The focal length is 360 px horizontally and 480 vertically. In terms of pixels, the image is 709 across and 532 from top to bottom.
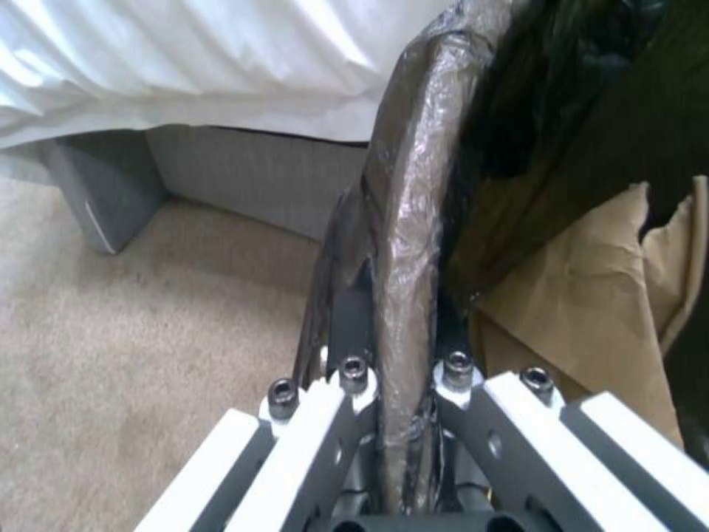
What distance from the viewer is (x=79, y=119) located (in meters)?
0.466

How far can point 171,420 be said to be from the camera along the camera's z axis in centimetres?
44.5

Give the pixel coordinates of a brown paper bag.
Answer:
(591, 295)

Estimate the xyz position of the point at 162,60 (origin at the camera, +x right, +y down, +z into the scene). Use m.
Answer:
(-0.191, -0.156, 0.357)

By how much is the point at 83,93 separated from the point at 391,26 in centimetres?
39.8

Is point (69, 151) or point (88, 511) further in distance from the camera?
point (69, 151)

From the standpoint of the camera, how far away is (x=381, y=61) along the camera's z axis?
26.9cm

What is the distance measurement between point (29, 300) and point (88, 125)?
10.05 inches

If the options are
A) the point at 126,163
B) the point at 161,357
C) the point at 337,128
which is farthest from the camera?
the point at 126,163

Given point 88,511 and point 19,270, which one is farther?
point 19,270

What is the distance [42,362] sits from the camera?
1.631 feet

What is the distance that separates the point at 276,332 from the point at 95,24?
13.08 inches

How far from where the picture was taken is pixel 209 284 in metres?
0.578

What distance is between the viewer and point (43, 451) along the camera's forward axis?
0.424 meters

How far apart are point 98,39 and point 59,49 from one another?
2.22 inches

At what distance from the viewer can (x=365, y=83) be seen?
290 mm

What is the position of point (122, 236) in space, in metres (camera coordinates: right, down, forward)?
(-0.406, -0.044, 0.628)

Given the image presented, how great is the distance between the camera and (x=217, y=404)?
45.7 centimetres
